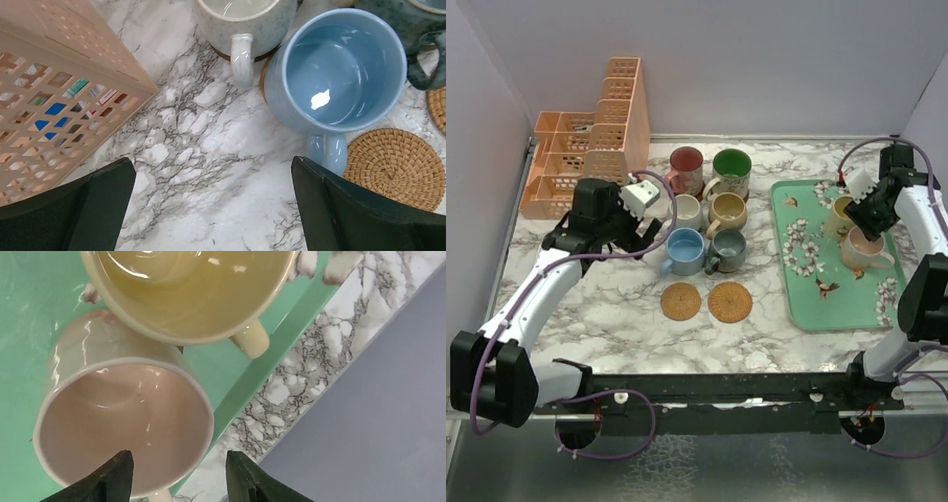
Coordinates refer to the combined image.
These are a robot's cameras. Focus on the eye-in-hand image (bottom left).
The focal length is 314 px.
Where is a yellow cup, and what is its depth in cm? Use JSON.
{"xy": [192, 272], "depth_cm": 18.7}
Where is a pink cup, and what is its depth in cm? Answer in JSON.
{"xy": [124, 422], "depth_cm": 22.7}
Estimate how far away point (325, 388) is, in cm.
30.7
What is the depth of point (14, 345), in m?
0.20
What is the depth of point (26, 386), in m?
0.21
